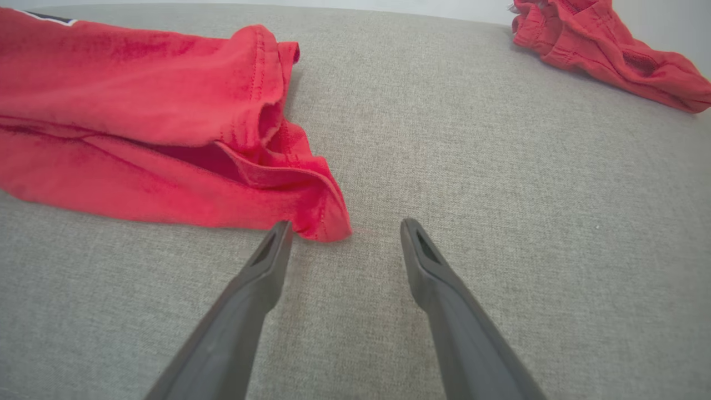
How much distance separates the camera from the spot at pixel (x=203, y=99) in mm? A rough figure will do. Number only. Answer: 147
How far does the spot at pixel (x=254, y=169) sit from the spot at pixel (x=425, y=133) in mm? A rough figure will do. Number only. Answer: 107
At what distance from the camera does the spot at pixel (x=293, y=78) appear in mm? A rough figure will do. Number only. Answer: 201
If you measured straight from the spot at pixel (x=415, y=155) to the spot at pixel (x=537, y=207) with a ruler, what would you get in mm? A rough figure will do. Number only. Answer: 72
